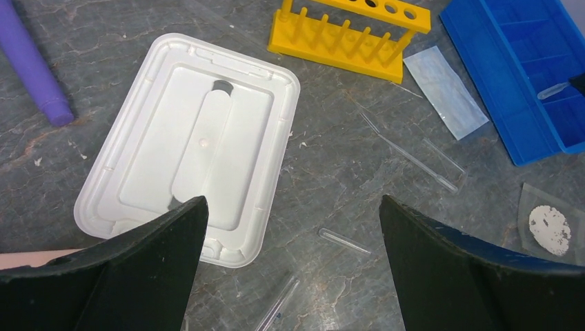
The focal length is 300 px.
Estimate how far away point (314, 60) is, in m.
0.487
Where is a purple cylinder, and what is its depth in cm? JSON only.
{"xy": [18, 47], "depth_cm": 35.8}
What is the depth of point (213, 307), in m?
0.351
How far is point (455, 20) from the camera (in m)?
0.563
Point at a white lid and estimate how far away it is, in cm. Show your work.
Location: (198, 138)
Edges: (111, 128), (279, 170)
Apparent size = √((279 − 111)² + (170 − 128)²) = 173 px
True size ≈ 22.1 cm
Distance from the camera = focal length × true size ÷ apparent size = 300 × 22.1 ÷ 173 = 38.3 cm
